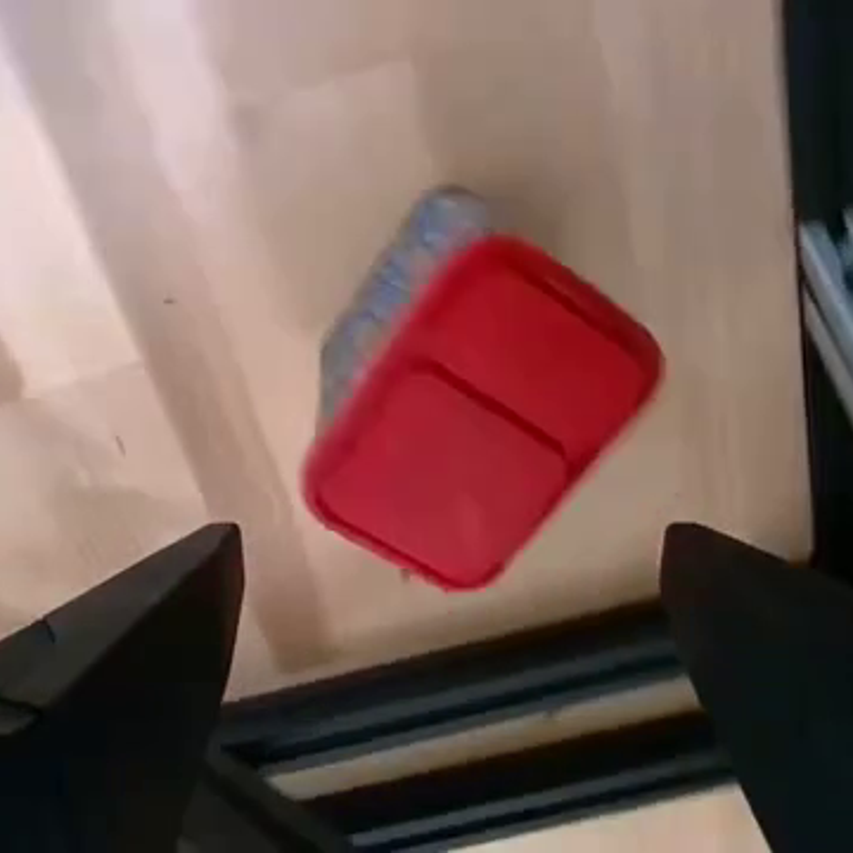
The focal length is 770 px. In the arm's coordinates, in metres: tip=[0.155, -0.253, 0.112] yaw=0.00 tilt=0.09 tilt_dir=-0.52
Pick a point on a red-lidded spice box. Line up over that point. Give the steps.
Red-lidded spice box: pixel (479, 415)
Where the gripper would land: (418, 459)
Offset right in the picture ~ 0.011 m
Offset up in the picture ~ 0.009 m
Picture right, in the arm's axes = (cos(yaw), sin(yaw)) = (cos(0.00), sin(0.00)) = (1.000, 0.000)
Picture up, in the arm's axes = (-sin(yaw), cos(yaw)) = (0.000, 1.000)
Move = offset right * picture right + offset up * picture up = 0.011 * (1.000, 0.000) + 0.009 * (0.000, 1.000) = (0.011, 0.009) m
New position = tip + move = (0.155, -0.253) + (0.011, 0.009) = (0.166, -0.244) m
Distance to move = sqrt(0.011**2 + 0.009**2) = 0.014 m
Lined up before moving (within 0.02 m)? 0.014 < 0.02, so yes
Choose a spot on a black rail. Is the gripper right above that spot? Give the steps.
Black rail: pixel (832, 486)
Where the gripper would land: (418, 459)
Offset right in the picture ~ 0.141 m
Offset up in the picture ~ -0.048 m
Picture right, in the arm's axes = (cos(yaw), sin(yaw)) = (cos(0.00), sin(0.00)) = (1.000, 0.000)
Picture up, in the arm's axes = (-sin(yaw), cos(yaw)) = (0.000, 1.000)
Move = offset right * picture right + offset up * picture up = 0.141 * (1.000, 0.000) + (-0.048) * (0.000, 1.000) = (0.141, -0.048) m
New position = tip + move = (0.155, -0.253) + (0.141, -0.048) = (0.296, -0.301) m
Distance to move = sqrt(0.141**2 + (-0.048)**2) = 0.149 m
Lined up (within 0.02 m)? 0.149 >= 0.02, so no
